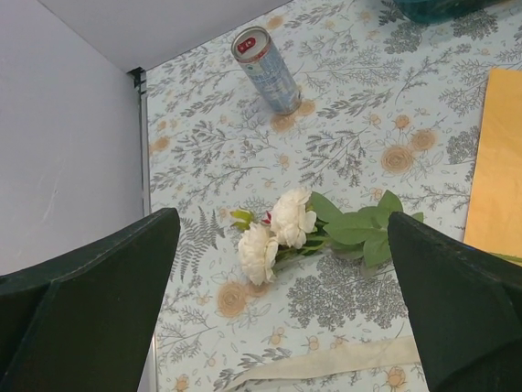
Query: does the gripper need to shift right to line up with the cream ribbon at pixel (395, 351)
Result: yep
Query: remaining fingertip advance to the can? A rough figure will do. Reply in plain English.
Result: 12 inches along the approach axis.
Query: What's the lateral misalignment of the floral-print cloth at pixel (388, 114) relative to the jaws? A rough figure will do. Reply in plain English.
Result: Roughly 6 inches right.
Query: Can you tell how far the cream ribbon is from the camera? A rough figure will do. Reply in plain English.
Result: Roughly 15 inches from the viewpoint.
